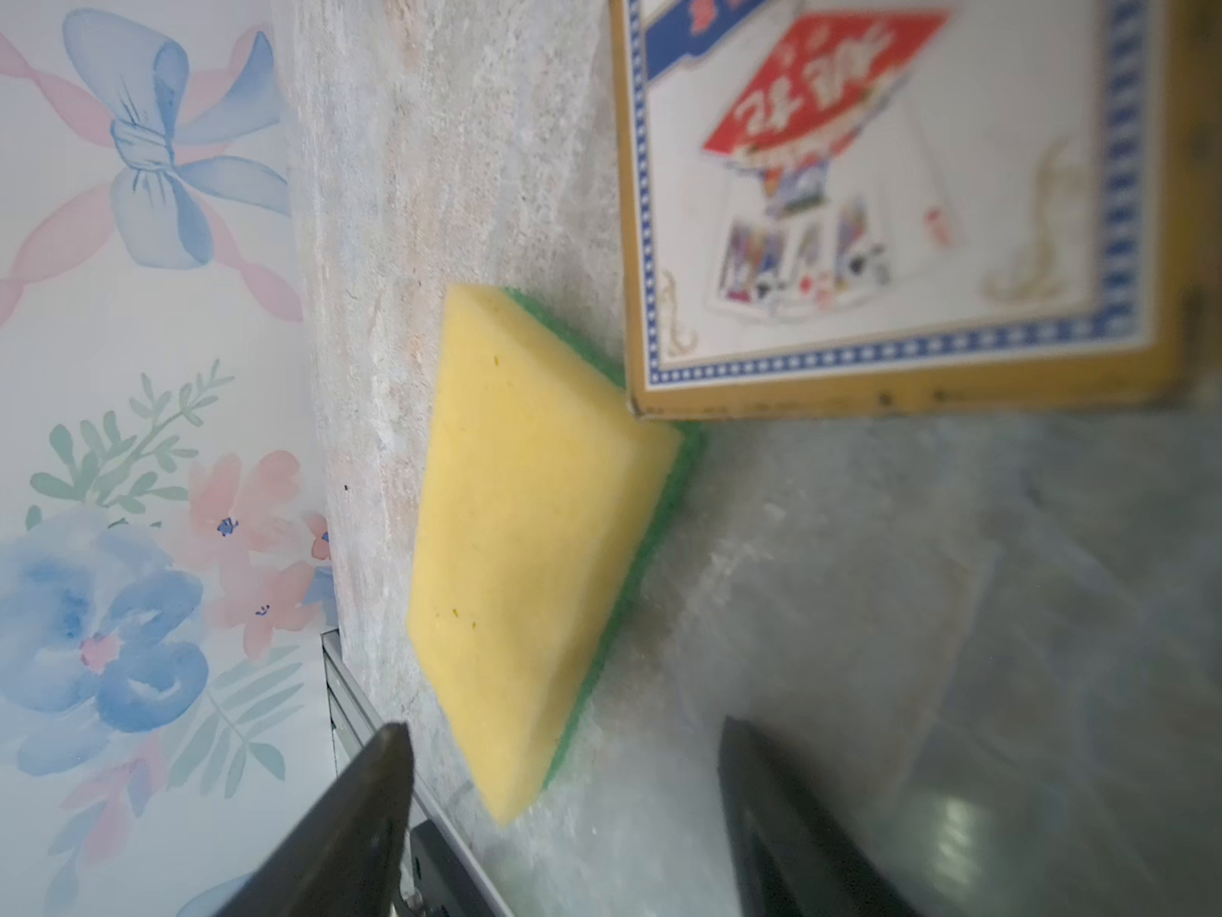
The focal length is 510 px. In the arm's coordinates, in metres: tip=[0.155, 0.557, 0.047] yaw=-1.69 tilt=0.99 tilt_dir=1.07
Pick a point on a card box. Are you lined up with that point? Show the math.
Card box: at (903, 197)
Where the gripper would land if it went straight down: (655, 701)
Offset right in the picture ≈ 0.047 m
Offset up in the picture ≈ 0.080 m
Picture right, in the arm's axes = (cos(yaw), sin(yaw)) = (cos(-1.69), sin(-1.69)) = (-0.119, -0.993)
Picture up, in the arm's axes = (-sin(yaw), cos(yaw)) = (0.993, -0.119)
Move = offset right × picture right + offset up × picture up = 0.047 × (-0.119, -0.993) + 0.080 × (0.993, -0.119) = (0.074, -0.056) m
Target = tip + move = (0.155, 0.557) + (0.074, -0.056) = (0.229, 0.501) m
Distance to move = √(0.074² + (-0.056)²) = 0.093 m
Lined up (within 0.02 m)? 0.093 ≥ 0.02, so no
